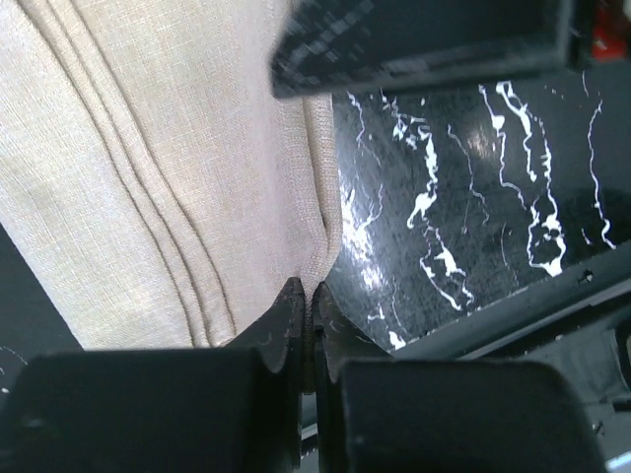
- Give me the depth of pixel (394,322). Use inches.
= 9.0
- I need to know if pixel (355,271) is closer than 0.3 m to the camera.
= yes
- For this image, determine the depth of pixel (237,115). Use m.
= 0.165
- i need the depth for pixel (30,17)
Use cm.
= 15.6
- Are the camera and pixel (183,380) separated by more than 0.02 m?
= yes
